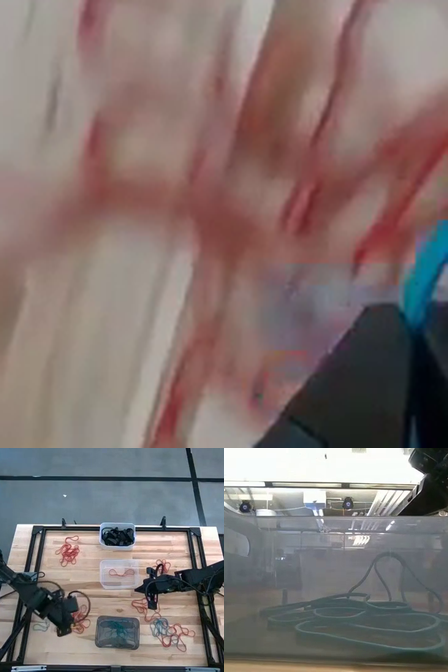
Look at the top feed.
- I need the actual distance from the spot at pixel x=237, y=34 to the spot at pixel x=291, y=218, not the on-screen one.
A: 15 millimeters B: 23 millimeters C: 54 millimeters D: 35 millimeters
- C
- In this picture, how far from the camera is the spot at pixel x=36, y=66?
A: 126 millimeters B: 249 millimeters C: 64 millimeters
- B
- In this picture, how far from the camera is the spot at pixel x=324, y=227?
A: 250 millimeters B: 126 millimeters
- A
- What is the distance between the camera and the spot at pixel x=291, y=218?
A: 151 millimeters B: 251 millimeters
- B
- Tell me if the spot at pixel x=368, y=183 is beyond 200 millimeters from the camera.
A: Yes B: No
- A
